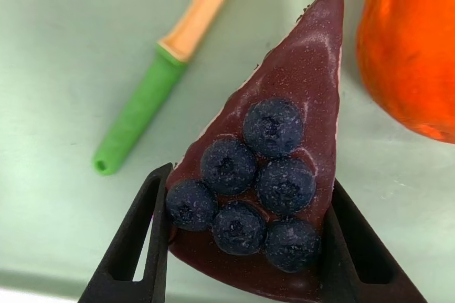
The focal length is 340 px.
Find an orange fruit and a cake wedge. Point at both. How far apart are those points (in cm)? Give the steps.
Orange fruit: at (452, 68), depth ≈ 8.6 cm
Cake wedge: at (268, 199), depth ≈ 10.4 cm
Difference in the image plane ≈ 5.6 cm
Depth difference = 10.4 − 8.6 = 1.8 cm
Straight-line distance = √(difference in the image plane² + depth difference²) = √(5.6² + 1.8²) = 5.9 cm
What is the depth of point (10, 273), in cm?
23.0
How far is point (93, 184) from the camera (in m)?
0.197
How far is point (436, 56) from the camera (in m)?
0.087
